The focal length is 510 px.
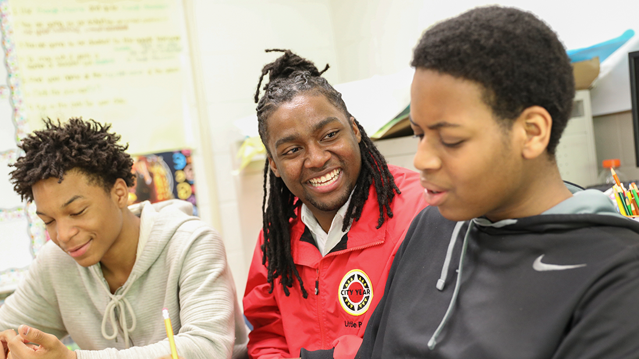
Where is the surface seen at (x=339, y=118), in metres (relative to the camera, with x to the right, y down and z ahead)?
(0.05, -0.14, 1.19)

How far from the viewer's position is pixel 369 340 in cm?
93

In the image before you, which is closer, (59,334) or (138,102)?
(59,334)

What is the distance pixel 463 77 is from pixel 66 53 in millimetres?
2419

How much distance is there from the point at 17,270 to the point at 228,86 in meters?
1.34

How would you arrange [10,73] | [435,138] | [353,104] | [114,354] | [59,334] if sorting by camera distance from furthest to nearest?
1. [10,73]
2. [353,104]
3. [59,334]
4. [114,354]
5. [435,138]

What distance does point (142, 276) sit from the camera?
1.40m

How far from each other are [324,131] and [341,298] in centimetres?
38

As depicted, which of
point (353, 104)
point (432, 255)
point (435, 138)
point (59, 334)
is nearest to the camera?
point (435, 138)

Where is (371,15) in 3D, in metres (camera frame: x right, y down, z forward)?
(0.26, -0.82, 2.56)

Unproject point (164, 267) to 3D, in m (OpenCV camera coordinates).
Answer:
(-0.42, 0.24, 1.39)

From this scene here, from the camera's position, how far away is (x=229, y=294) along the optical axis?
4.26 feet

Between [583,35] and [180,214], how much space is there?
51.7 inches

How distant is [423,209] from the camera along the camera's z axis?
1.04 meters

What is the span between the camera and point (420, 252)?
887mm

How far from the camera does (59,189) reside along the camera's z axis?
4.17 ft

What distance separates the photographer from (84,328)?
1402 millimetres

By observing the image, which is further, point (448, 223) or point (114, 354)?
point (114, 354)

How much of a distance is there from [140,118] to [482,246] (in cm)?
220

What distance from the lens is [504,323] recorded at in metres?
0.66

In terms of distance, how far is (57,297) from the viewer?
1.42 m

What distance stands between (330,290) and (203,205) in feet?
5.34
